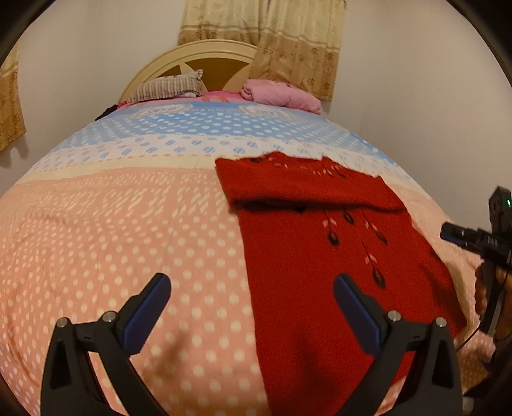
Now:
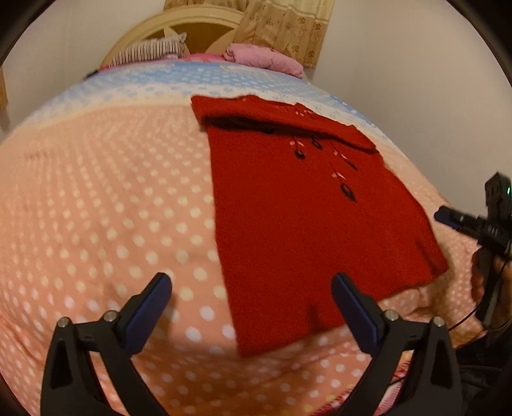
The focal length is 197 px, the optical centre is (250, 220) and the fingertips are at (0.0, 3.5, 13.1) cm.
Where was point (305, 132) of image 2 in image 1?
[337, 205]
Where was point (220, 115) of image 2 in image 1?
[252, 198]
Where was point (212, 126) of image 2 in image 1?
[242, 209]
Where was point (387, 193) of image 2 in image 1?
[415, 262]
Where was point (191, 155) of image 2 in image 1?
[223, 251]
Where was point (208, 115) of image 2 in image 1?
[239, 197]
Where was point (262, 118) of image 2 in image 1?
[295, 197]
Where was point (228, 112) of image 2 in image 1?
[260, 194]
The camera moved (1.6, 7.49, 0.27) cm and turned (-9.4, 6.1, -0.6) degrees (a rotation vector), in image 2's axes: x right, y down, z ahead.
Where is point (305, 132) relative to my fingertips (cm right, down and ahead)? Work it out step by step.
Same point in image 1: (337, 205)
Lens distortion: too large to triangulate
Depth ≈ 30.3 cm
Right of the camera ≈ 9.4 cm
Down from the camera ≈ -15.0 cm
Offset = (right, down, depth) - fingertips = (9.4, -15.0, 30.3) - (0.0, 3.5, 13.1) = (9.4, -18.5, 17.2) cm
Between the fingers? no
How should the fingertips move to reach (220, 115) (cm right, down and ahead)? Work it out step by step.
Same point in image 1: (252, 198)
Lens distortion: too large to triangulate
Depth ≈ 24.9 cm
Right of the camera ≈ -4.2 cm
Down from the camera ≈ -14.9 cm
Offset = (right, down, depth) - fingertips = (-4.2, -14.9, 24.9) - (0.0, 3.5, 13.1) = (-4.2, -18.4, 11.8) cm
Between the fingers? no
